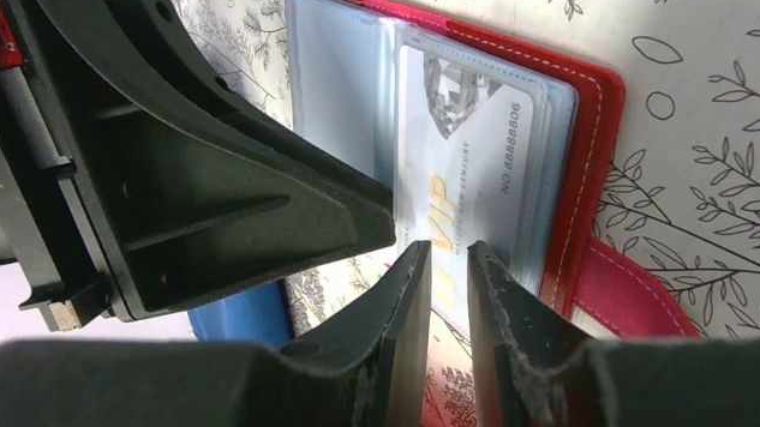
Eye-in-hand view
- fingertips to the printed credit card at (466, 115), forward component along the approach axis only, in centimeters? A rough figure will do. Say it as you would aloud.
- Two centimetres
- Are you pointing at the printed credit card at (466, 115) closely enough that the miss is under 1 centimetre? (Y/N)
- N
